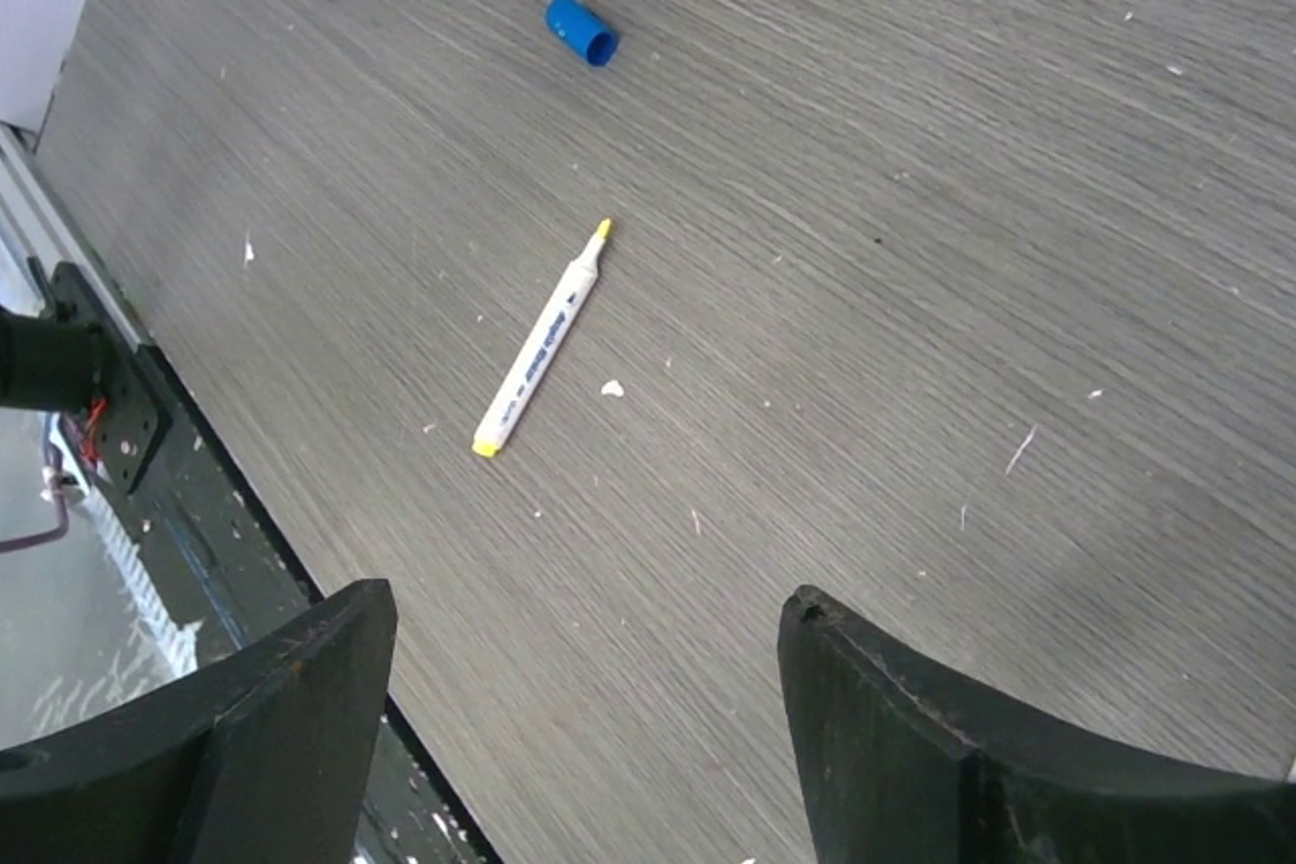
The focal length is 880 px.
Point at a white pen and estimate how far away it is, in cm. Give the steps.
Pixel: (568, 298)
Endpoints: (481, 453), (610, 221)
Size in pixels = sqrt((610 - 481)^2 + (453 - 221)^2) = 265 px
Physical size: about 11.1 cm
Depth = focal length * physical size / size in pixels = 880 * 11.1 / 265 = 36.9 cm
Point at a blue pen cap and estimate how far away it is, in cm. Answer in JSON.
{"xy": [598, 39], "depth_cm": 34.5}
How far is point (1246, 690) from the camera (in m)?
0.23
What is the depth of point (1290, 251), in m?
0.22
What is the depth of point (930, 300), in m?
0.28
